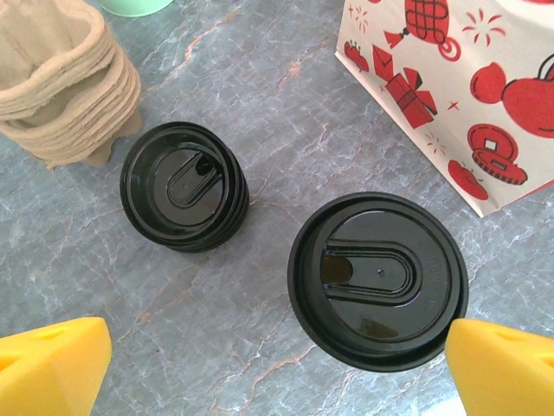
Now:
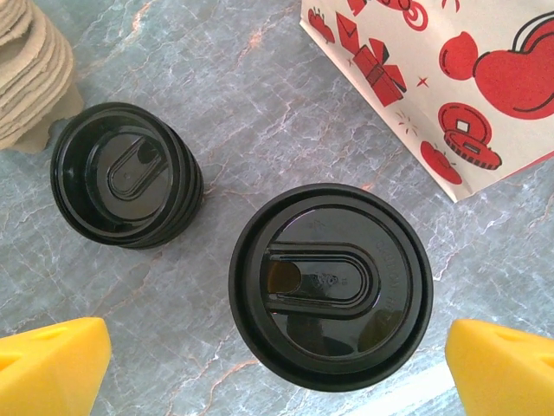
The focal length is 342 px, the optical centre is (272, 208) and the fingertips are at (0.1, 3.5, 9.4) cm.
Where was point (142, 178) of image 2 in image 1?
[198, 189]
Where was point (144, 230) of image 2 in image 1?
[200, 234]
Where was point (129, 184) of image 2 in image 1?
[186, 193]
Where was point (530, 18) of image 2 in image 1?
[552, 52]
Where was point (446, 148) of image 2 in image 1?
[473, 166]
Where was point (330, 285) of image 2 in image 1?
[378, 277]
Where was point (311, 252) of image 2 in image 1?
[362, 249]
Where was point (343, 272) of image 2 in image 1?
[389, 267]
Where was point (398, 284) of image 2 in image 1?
[439, 278]
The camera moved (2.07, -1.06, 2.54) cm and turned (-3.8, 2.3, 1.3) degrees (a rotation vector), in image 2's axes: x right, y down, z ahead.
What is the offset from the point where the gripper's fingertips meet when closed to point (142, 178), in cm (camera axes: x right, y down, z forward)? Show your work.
Same point in image 1: (198, 189)
Lens distortion: small
Corrected for the turn = (198, 189) rotated by (3.8, -2.3, -1.3) degrees = (182, 168)
Disparity in x = 182 - 142 = 40 px
Pixels from centre = 182 - 272 = -90 px
Depth = (focal length * move right - pixels from centre * move ahead) / disparity = (342 * 2.07 - (-90) * 2.54) / 40 = (707.94 - (-228.6)) / 40 = 936.54 / 40 = 23.4 cm
Right of the camera = (x - centre x) * depth / focal length = (142 - 272) * 23.4 / 342 = -8.9 cm
Down from the camera = (y - centre y) * depth / focal length = (178 - 208) * 23.4 / 342 = -2.1 cm
From the fingertips = (right, down, depth) - fingertips = (-8.9, -2.1, 23.4) - (0.1, 3.5, 9.4) = (-9.0, -5.6, 14.0) cm
Between the fingers? no
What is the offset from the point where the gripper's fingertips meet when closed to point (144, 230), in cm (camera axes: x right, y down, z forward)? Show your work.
Same point in image 1: (200, 234)
Lens distortion: small
Corrected for the turn = (200, 234) rotated by (3.8, -2.3, -1.3) degrees = (186, 213)
Disparity in x = 186 - 144 = 42 px
Pixels from centre = 186 - 272 = -86 px
Depth = (focal length * move right - pixels from centre * move ahead) / disparity = (342 * 2.07 - (-86) * 2.54) / 42 = (707.94 - (-218.44)) / 42 = 926.38 / 42 = 22.1 cm
Right of the camera = (x - centre x) * depth / focal length = (144 - 272) * 22.1 / 342 = -8.3 cm
Down from the camera = (y - centre y) * depth / focal length = (230 - 208) * 22.1 / 342 = 1.4 cm
From the fingertips = (right, down, depth) - fingertips = (-8.3, 1.4, 22.1) - (0.1, 3.5, 9.4) = (-8.4, -2.1, 12.7) cm
Between the fingers? no
